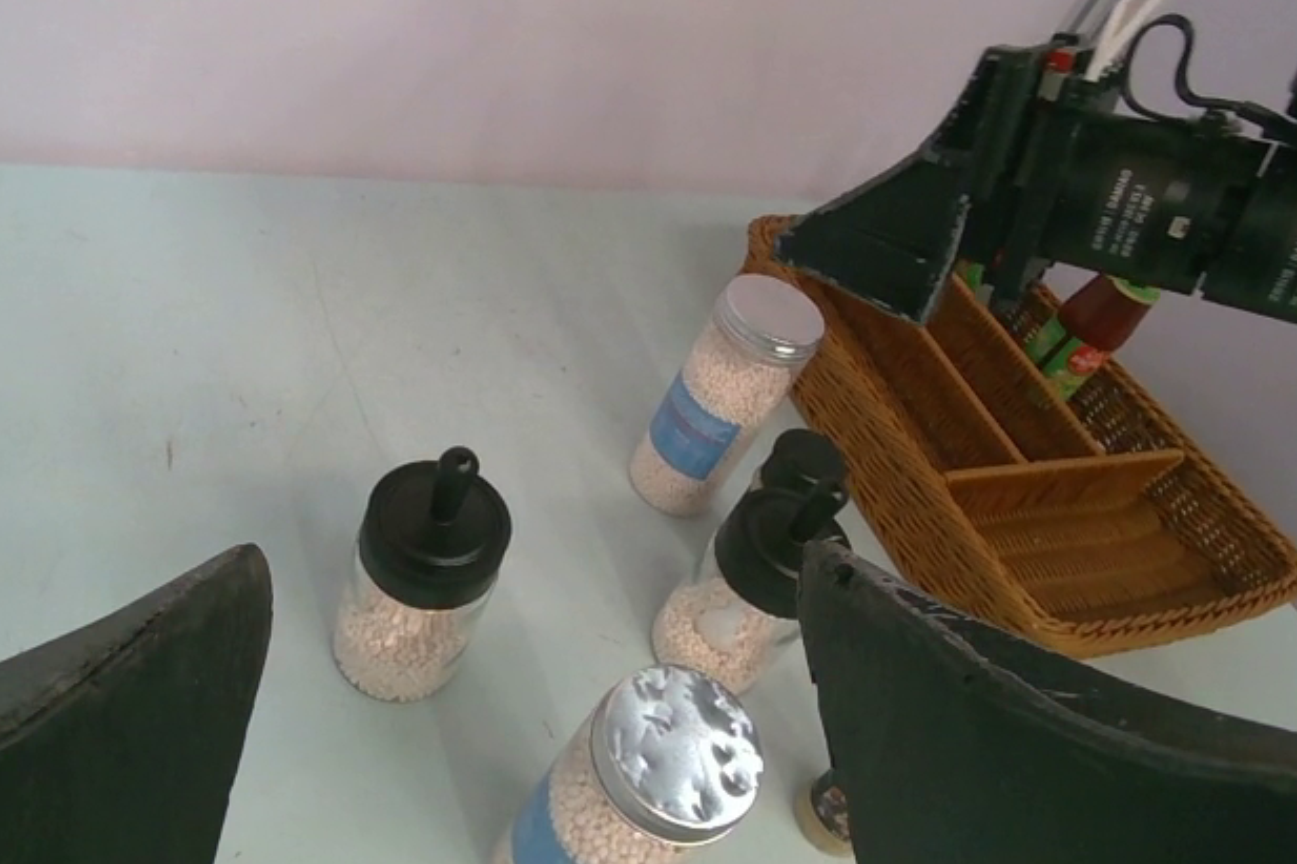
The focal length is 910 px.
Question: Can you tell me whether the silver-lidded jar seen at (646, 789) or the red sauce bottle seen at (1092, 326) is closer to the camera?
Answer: silver-lidded jar

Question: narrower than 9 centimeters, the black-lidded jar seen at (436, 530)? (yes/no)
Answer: Yes.

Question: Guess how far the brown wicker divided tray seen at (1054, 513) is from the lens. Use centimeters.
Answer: 66.6

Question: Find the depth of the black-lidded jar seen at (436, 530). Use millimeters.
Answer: 366

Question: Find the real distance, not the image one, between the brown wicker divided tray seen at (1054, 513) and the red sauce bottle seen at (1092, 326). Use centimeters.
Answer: 14.6

